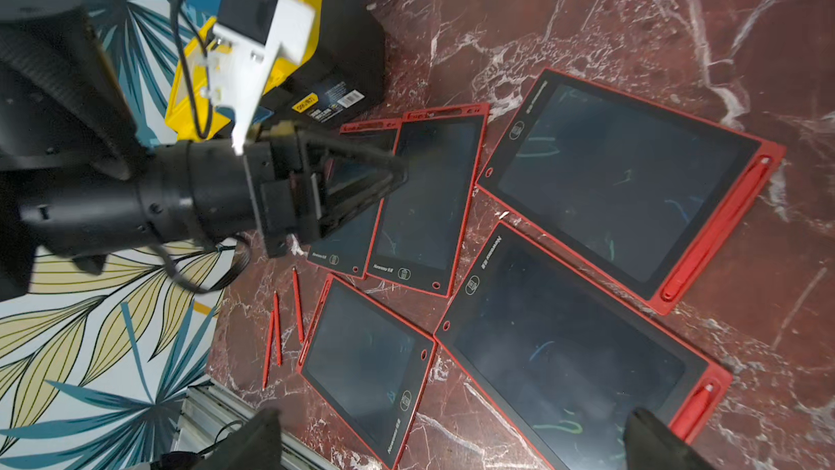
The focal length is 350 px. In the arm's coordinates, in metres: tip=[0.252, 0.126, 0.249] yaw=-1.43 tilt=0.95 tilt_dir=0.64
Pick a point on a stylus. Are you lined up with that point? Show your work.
Stylus: at (753, 176)
Going straight down, the gripper lands at: (611, 381)
Error right in the image ≈ 0.118 m
Error up in the image ≈ 0.137 m
Image right, in the arm's axes = (cos(yaw), sin(yaw)) = (cos(-1.43), sin(-1.43)) = (0.140, -0.990)
Image up, in the arm's axes = (-sin(yaw), cos(yaw)) = (0.990, 0.140)
Move = error right * image right + error up * image up = 0.118 * (0.140, -0.990) + 0.137 * (0.990, 0.140) = (0.152, -0.098) m
New position = tip + move = (0.252, 0.126) + (0.152, -0.098) = (0.404, 0.028) m
Distance to move = sqrt(0.152^2 + (-0.098)^2) = 0.181 m
Lined up (within 0.02 m)? 0.181 >= 0.02, so no
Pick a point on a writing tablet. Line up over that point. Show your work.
Writing tablet: at (367, 354)
Going straight down, the gripper lands at: (611, 381)
Error right in the image ≈ -0.286 m
Error up in the image ≈ 0.018 m
Image right, in the arm's axes = (cos(yaw), sin(yaw)) = (cos(-1.43), sin(-1.43)) = (0.140, -0.990)
Image up, in the arm's axes = (-sin(yaw), cos(yaw)) = (0.990, 0.140)
Move = error right * image right + error up * image up = -0.286 * (0.140, -0.990) + 0.018 * (0.990, 0.140) = (-0.022, 0.286) m
New position = tip + move = (0.252, 0.126) + (-0.022, 0.286) = (0.230, 0.412) m
Distance to move = sqrt((-0.022)^2 + 0.286^2) = 0.287 m
Lined up to begin with (within 0.02 m)? 0.287 >= 0.02, so no
